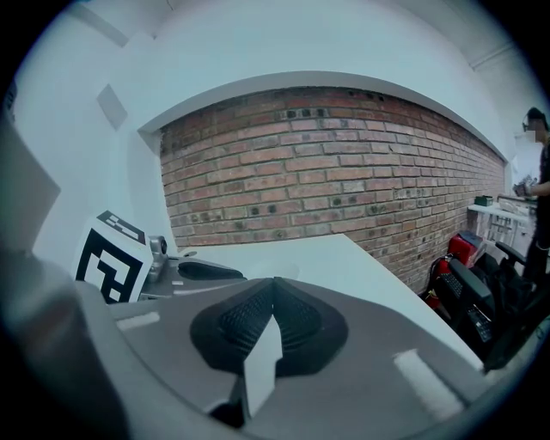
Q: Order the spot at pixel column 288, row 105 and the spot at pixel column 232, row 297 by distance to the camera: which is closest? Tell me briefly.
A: The spot at pixel column 232, row 297.
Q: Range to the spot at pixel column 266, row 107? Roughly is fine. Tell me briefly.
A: I'd estimate 0.48 metres.
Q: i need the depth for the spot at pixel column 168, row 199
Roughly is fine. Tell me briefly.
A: About 0.59 metres.
